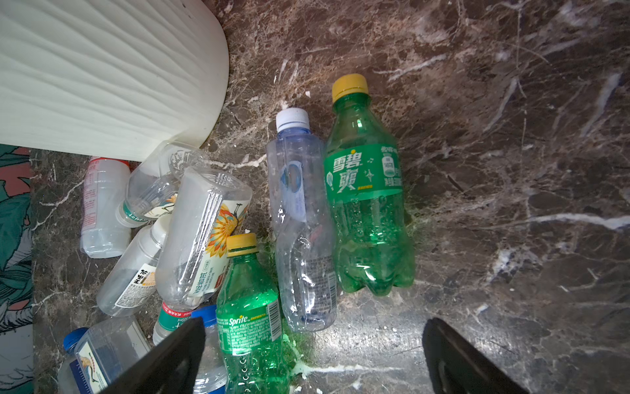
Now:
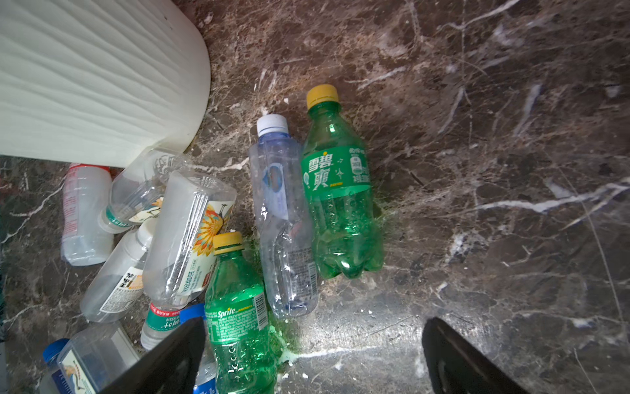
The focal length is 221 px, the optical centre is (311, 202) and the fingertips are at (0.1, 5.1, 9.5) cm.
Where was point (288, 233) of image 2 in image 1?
[306, 238]
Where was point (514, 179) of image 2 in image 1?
[579, 188]
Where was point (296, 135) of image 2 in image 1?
[317, 131]
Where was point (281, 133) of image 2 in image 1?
[302, 129]
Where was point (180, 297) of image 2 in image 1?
[192, 298]
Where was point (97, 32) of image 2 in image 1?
[113, 20]
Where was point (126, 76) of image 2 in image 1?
[141, 66]
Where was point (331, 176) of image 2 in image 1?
[359, 178]
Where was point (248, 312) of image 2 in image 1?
[261, 321]
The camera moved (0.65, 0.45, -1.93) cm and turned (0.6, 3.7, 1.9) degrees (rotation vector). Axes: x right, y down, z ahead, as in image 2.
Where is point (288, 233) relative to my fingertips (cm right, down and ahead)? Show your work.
Same point in image 1: (306, 238)
Lens distortion: small
Without the rotation = (306, 238) rotated by (-0.6, -3.7, -1.9) degrees = (293, 241)
Parallax in y = 241 - 233 = 8 px, too small to triangulate
Estimated depth ≈ 20.1 cm
Right of the camera = (x - centre x) * depth / focal length = (288 - 311) * 20.1 / 221 = -2.1 cm
Down from the camera = (y - centre y) * depth / focal length = (233 - 202) * 20.1 / 221 = 2.8 cm
Offset = (right, down, depth) - fingertips = (-2.1, 2.8, 20.1) - (0.1, 5.1, 9.5) = (-2.2, -2.3, 10.6) cm
Would closing now pinch that exact spot? no
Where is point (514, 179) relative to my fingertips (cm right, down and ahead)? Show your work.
Same point in image 1: (579, 188)
Lens distortion: small
Without the rotation = (579, 188) rotated by (-0.6, -3.7, -1.9) degrees = (546, 183)
Parallax in x = 546 - 514 = 32 px
Pixels from centre = 546 - 311 = 235 px
Depth = (focal length * move right - pixels from centre * move ahead) / parallax = (221 * 0.65 - 235 * (-1.93)) / 32 = (143.65 - (-453.55)) / 32 = 597.2 / 32 = 18.7 cm
Right of the camera = (x - centre x) * depth / focal length = (514 - 311) * 18.7 / 221 = 17.2 cm
Down from the camera = (y - centre y) * depth / focal length = (179 - 202) * 18.7 / 221 = -1.9 cm
Offset = (right, down, depth) - fingertips = (17.2, -1.9, 18.7) - (0.1, 5.1, 9.5) = (17.1, -7.0, 9.2) cm
Would closing now pinch that exact spot? no
